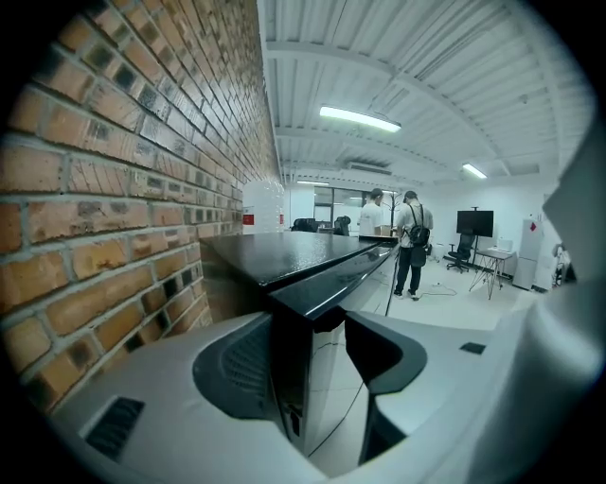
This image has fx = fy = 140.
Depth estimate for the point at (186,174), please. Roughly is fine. 0.3 meters
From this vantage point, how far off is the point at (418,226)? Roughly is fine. 1.6 meters
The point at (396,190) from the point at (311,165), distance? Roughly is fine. 3.0 meters
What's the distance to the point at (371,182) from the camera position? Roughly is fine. 4.3 meters
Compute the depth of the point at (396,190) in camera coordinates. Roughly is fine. 4.4 meters
